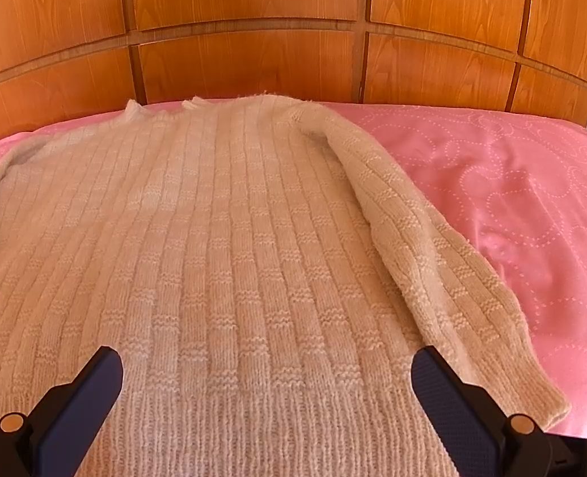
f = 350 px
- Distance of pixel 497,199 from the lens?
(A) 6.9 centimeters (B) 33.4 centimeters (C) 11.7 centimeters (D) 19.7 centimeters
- (B)
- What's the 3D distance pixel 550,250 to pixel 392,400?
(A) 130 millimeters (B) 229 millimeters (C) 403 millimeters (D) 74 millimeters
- (B)
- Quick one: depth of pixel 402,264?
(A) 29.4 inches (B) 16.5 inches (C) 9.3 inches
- (C)
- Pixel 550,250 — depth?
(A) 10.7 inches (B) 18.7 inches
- (A)
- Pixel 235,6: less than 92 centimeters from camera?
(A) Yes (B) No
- (A)
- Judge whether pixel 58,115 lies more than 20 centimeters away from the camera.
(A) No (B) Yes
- (B)
